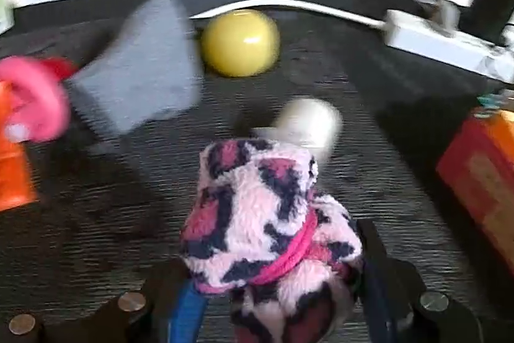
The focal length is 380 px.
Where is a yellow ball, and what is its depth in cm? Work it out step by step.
Position in the image: (242, 38)
Edge pixels: (236, 11), (244, 76)
Span in the image = sqrt((244 - 236)^2 + (76 - 11)^2) = 65 px
Physical span ≈ 5.2 cm
Distance from the camera = focal length * physical span / span in the image = 380 * 5.2 / 65 = 30.4 cm
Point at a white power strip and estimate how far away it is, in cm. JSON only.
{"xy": [407, 33], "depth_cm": 41.2}
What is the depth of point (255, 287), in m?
0.093
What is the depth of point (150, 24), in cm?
22.4
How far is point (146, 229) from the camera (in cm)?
19.8
